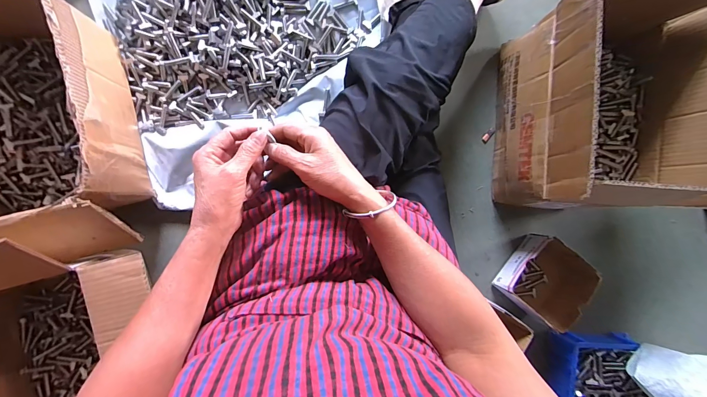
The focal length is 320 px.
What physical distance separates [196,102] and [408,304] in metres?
0.56

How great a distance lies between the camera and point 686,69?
525 mm

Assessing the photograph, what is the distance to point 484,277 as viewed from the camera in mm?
713

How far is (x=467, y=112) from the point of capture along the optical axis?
713 millimetres

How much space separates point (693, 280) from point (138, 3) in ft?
4.54

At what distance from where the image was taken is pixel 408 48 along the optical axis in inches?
17.65

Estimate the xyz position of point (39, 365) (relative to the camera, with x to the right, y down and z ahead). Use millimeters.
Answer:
(-594, 316, 600)

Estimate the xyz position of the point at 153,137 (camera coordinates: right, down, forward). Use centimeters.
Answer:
(-40.0, -12.2, 63.3)

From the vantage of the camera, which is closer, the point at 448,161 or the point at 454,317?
the point at 454,317

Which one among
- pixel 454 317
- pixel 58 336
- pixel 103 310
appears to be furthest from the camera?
pixel 58 336

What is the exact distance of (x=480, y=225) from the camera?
71.3 cm

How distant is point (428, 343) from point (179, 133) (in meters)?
0.60

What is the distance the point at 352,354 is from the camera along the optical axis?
21.7 centimetres

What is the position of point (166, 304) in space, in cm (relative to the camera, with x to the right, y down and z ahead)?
(-17.6, 10.0, 29.9)

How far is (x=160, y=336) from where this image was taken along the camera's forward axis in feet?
0.96

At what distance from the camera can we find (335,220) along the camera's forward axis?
0.36m

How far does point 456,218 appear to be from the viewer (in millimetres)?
705

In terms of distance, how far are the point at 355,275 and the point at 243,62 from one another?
496mm

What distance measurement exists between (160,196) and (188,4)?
0.38 metres

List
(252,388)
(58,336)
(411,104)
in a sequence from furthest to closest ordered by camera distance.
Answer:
(58,336), (411,104), (252,388)

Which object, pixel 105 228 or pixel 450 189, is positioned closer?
pixel 105 228

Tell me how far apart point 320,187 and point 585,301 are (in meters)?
0.64

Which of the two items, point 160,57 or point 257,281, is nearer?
point 257,281
